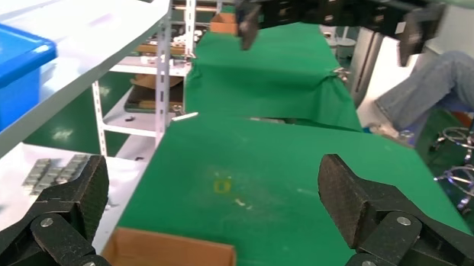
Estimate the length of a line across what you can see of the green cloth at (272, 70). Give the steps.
Actual size ≈ 58.1 cm
Endpoints: (193, 62), (336, 77)
Apparent size = sqrt((336 - 193)^2 + (77 - 62)^2) = 144 px
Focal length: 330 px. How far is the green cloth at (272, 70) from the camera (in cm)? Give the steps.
Distance from the camera = focal length * actual size / apparent size = 330 * 58.1 / 144 = 133.1 cm
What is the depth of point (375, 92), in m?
1.83
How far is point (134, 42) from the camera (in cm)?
54.1
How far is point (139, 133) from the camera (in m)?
1.80
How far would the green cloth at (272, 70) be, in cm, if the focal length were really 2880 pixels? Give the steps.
Distance from the camera = focal length * actual size / apparent size = 2880 * 58.1 / 144 = 1162.0 cm
